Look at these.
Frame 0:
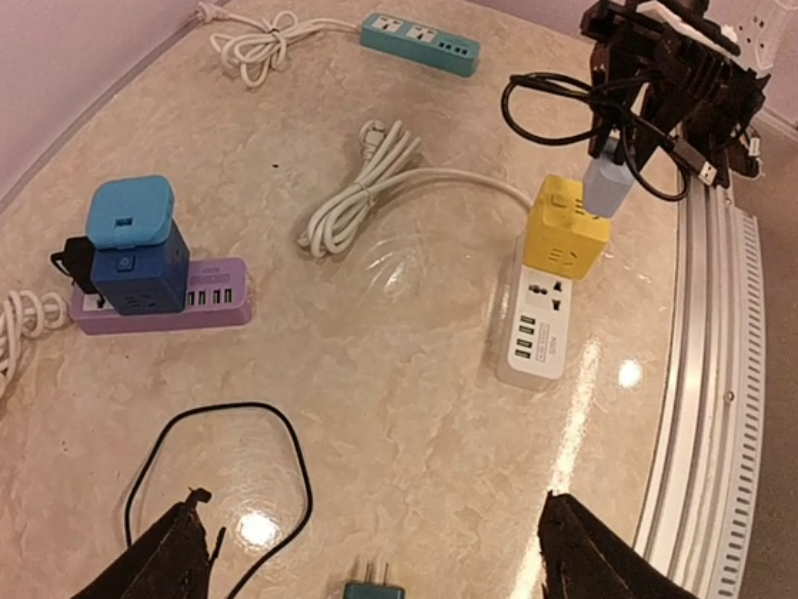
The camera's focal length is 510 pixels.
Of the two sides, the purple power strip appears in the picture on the left.
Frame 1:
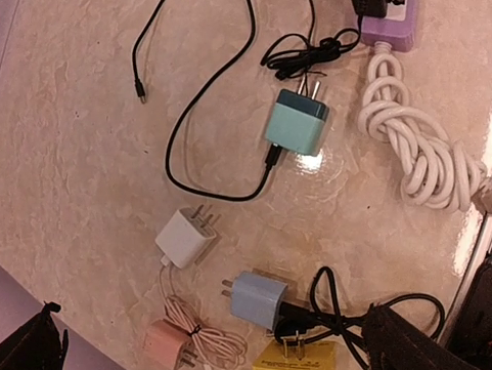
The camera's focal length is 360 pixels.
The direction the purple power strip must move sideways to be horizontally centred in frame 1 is left.
